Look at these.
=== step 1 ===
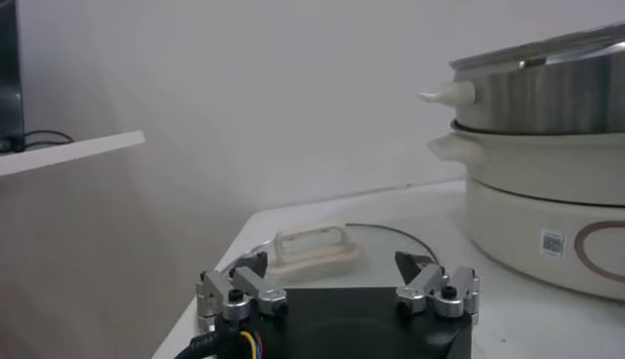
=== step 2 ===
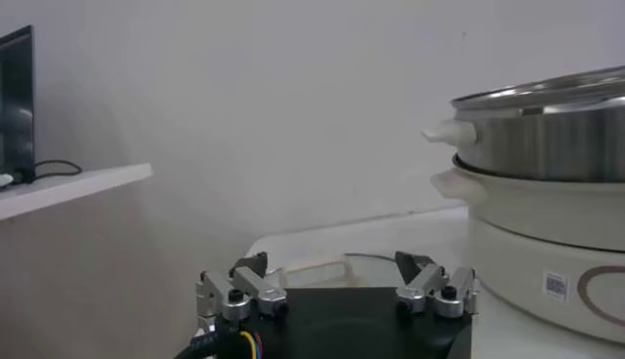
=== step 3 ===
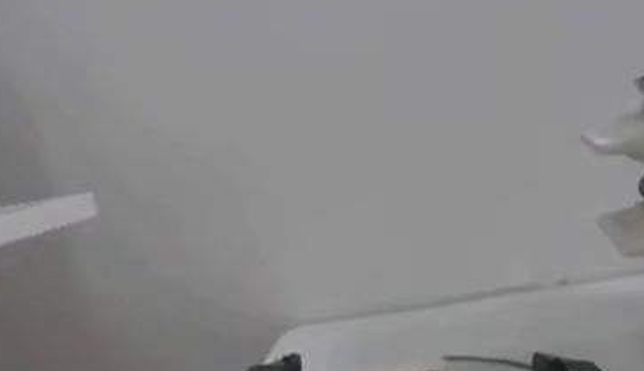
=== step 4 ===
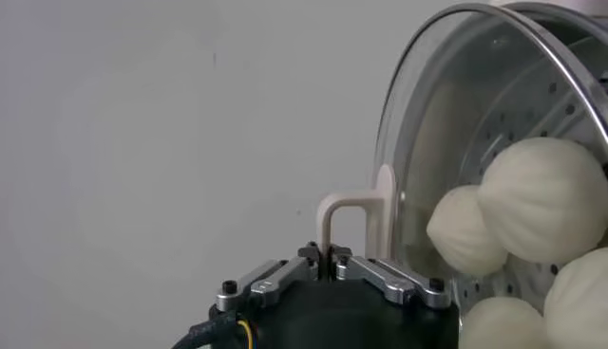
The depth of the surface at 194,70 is 46.4 cm.
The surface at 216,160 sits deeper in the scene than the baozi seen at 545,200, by 30.3 cm.
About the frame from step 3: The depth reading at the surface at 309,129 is 64.9 cm.
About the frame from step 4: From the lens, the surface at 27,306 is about 51.6 cm away.
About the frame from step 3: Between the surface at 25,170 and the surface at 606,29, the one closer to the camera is the surface at 606,29.
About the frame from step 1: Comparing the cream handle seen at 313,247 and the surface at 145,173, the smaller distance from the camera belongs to the cream handle seen at 313,247.
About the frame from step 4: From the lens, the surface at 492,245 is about 23.6 cm away.
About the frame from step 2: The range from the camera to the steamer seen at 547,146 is 25.8 cm.
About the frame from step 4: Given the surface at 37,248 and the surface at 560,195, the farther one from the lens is the surface at 37,248.
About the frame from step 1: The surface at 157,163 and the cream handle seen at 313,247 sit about 44.0 cm from each other.
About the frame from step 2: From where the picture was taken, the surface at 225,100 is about 62.9 cm away.
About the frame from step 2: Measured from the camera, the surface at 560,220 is 26.9 cm away.
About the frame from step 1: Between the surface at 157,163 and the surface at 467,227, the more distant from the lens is the surface at 157,163.
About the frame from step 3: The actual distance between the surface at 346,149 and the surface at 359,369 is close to 24.0 cm.
